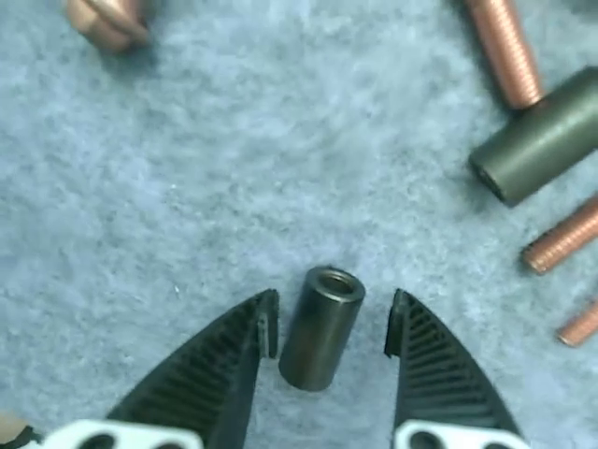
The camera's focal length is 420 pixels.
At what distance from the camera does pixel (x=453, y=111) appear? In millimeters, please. 110mm
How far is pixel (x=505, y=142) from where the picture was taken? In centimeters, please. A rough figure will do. 10cm
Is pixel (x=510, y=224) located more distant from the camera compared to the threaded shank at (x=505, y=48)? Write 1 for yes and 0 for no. 1
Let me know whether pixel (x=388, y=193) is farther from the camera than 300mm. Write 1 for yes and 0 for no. 0
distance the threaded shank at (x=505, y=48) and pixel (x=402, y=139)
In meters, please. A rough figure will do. 0.03m
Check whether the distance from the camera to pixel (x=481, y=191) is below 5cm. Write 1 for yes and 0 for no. 0
